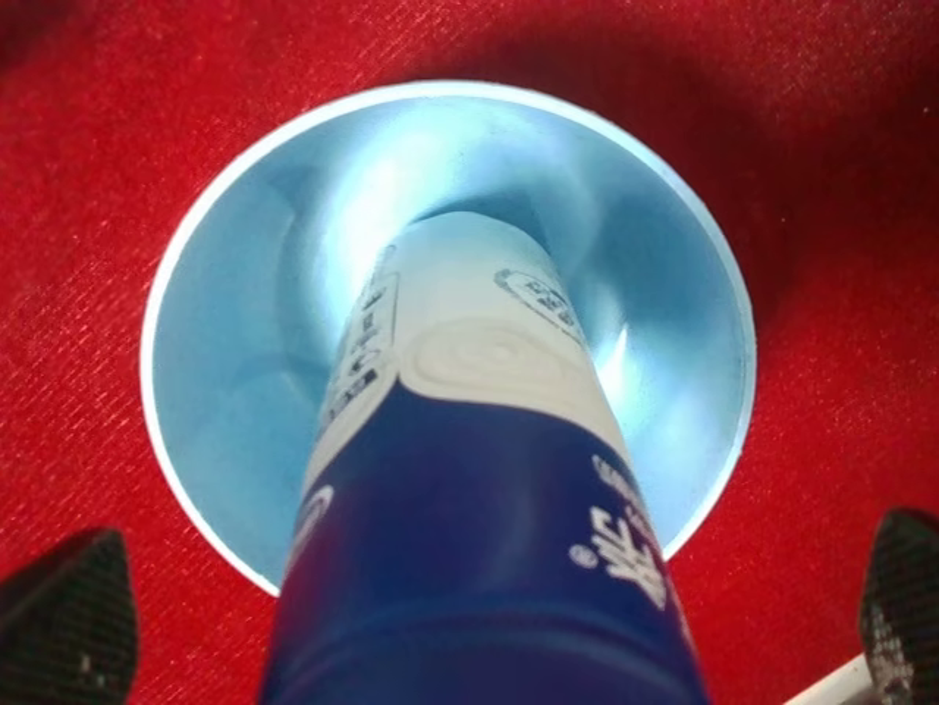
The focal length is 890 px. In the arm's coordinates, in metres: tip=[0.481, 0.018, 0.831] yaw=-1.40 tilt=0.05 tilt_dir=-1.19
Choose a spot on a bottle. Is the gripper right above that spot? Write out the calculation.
Bottle: pixel (477, 564)
Going straight down, the gripper lands at: (466, 315)
Gap right in the image ≈ -0.004 m
Gap up in the image ≈ 0.022 m, after correcting for the viewing angle (in raw pixels, the point is below the landing spot)
Image right, in the arm's axes = (cos(yaw), sin(yaw)) = (cos(-1.40), sin(-1.40)) = (0.170, -0.985)
Image up, in the arm's axes = (-sin(yaw), cos(yaw)) = (0.985, 0.170)
Move = gap right · image right + gap up · image up = -0.004 · (0.170, -0.985) + 0.022 · (0.985, 0.170) = (0.021, 0.008) m
Target = tip + move = (0.481, 0.018) + (0.021, 0.008) = (0.502, 0.026) m
Distance to move = √(0.021² + 0.008²) = 0.022 m
Lined up (within 0.02 m)? 0.022 ≥ 0.02, so no
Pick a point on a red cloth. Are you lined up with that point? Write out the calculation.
Red cloth: pixel (794, 110)
Going straight down, the gripper lands at: (466, 315)
Gap right in the image ≈ 0.076 m
Gap up in the image ≈ 0.049 m
Image right, in the arm's axes = (cos(yaw), sin(yaw)) = (cos(-1.40), sin(-1.40)) = (0.170, -0.985)
Image up, in the arm's axes = (-sin(yaw), cos(yaw)) = (0.985, 0.170)
Move = gap right · image right + gap up · image up = 0.076 · (0.170, -0.985) + 0.049 · (0.985, 0.170) = (0.061, -0.067) m
Target = tip + move = (0.481, 0.018) + (0.061, -0.067) = (0.542, -0.049) m
Distance to move = √(0.061² + (-0.067)²) = 0.091 m
Lined up (within 0.02 m)? 0.091 ≥ 0.02, so no
